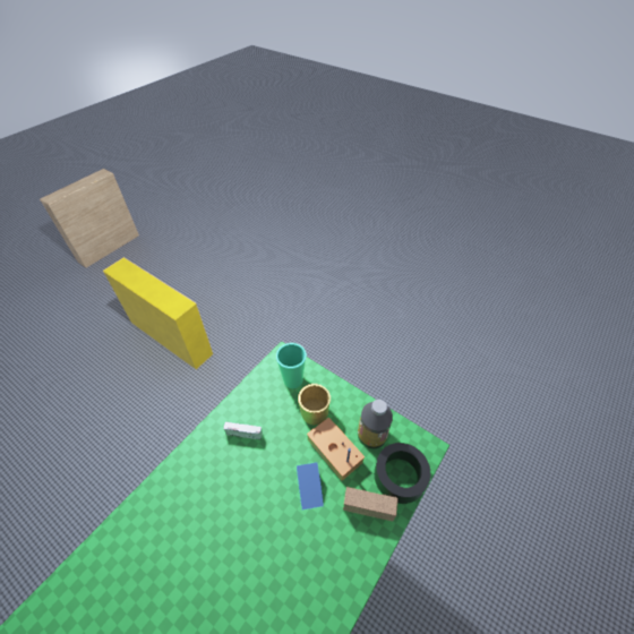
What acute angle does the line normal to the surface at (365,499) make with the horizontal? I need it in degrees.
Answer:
90 degrees
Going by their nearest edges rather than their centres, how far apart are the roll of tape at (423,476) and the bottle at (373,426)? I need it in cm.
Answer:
1.8 centimeters
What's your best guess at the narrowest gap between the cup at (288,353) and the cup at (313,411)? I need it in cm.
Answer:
3.8 centimeters
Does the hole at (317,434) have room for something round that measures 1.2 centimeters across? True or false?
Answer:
True
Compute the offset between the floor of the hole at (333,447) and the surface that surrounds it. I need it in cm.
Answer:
1.2 centimeters
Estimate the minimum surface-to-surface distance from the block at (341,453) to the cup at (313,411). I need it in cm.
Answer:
0.8 centimeters
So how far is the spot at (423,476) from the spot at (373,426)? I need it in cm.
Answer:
14.4 centimeters
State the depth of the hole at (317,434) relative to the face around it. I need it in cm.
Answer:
0.5 centimeters
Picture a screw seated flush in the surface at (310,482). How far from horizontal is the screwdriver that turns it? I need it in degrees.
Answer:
58 degrees
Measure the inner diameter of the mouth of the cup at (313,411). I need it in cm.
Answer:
6.8 centimeters
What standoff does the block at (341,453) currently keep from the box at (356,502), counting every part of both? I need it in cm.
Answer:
2.7 centimeters
